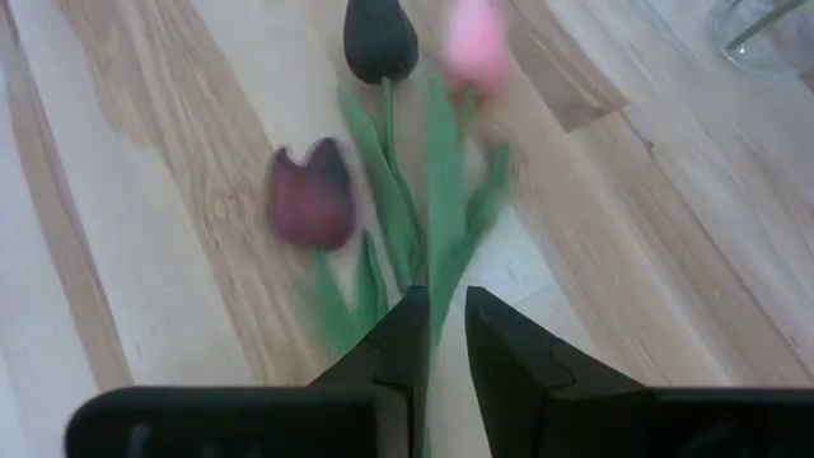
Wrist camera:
Measured left/right from the fingertips, the dark tulip at (379, 32) sits 23 mm left.
Ignoring sideways offset, the dark tulip at (379, 32) is ahead of the fingertips along the gripper's pointing direction by 104 mm.
